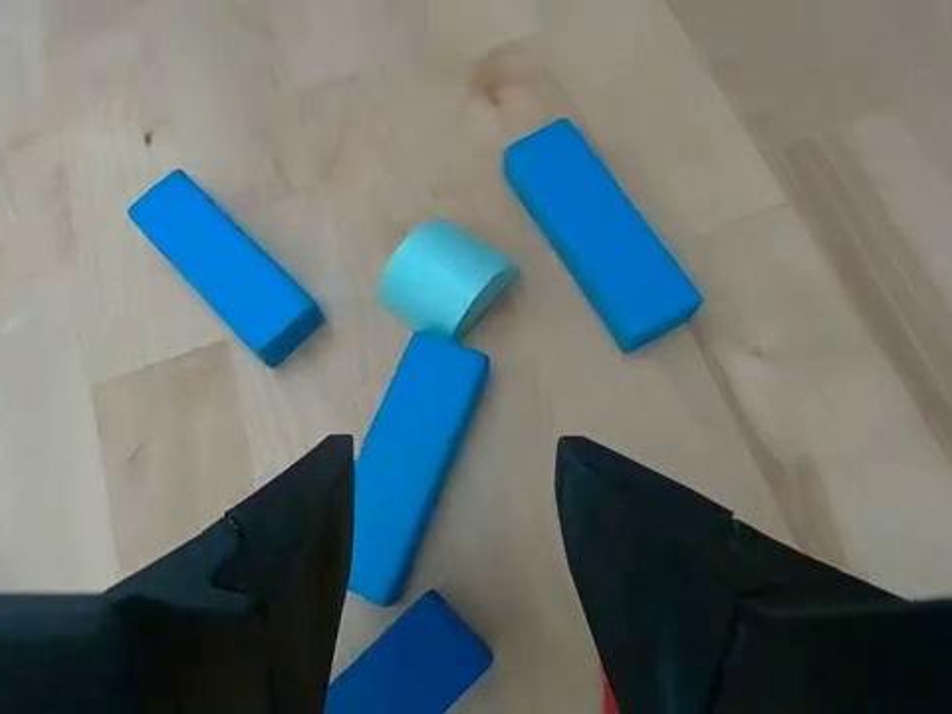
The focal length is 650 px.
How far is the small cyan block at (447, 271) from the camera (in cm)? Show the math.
Actual size ≈ 3.3 cm
Edges: (405, 319), (478, 238)
Apparent size = sqrt((478 - 405)^2 + (319 - 238)^2) = 109 px
Distance from the camera = focal length * actual size / apparent size = 650 * 3.3 / 109 = 19.7 cm
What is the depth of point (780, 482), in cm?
17.8
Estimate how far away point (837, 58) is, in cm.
21.8
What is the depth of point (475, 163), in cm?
22.3
